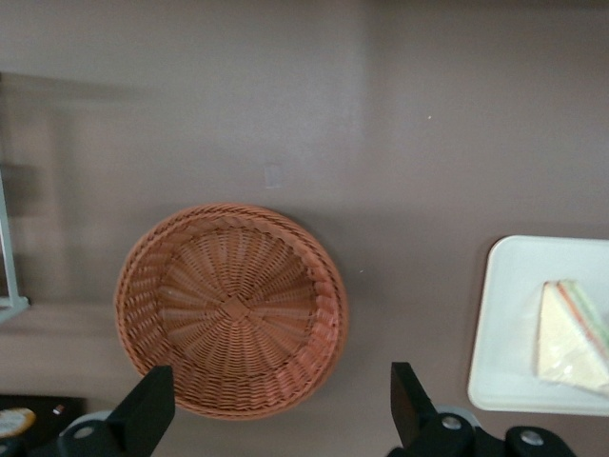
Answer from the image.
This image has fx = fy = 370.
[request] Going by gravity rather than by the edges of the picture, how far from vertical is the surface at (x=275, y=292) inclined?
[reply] 89°
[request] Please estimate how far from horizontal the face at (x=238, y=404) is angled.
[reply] 58°
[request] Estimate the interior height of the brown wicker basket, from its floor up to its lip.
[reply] 0.046 metres
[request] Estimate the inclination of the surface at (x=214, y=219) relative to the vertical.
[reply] 30°
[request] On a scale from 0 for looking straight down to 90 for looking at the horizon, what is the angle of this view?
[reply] 10°
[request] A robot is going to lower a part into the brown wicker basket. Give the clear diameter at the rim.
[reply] 0.275 metres
